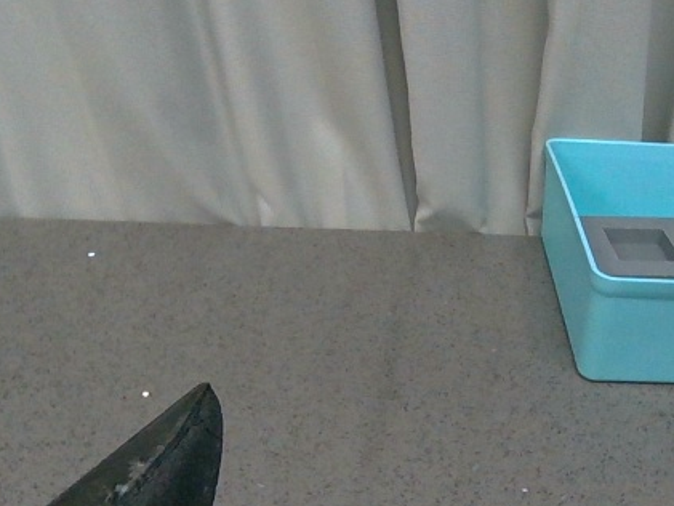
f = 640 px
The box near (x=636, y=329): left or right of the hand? right
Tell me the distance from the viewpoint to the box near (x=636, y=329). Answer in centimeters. 45.4 centimeters
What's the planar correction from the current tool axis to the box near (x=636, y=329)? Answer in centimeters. right: 14.4 centimeters, down: 18.9 centimeters
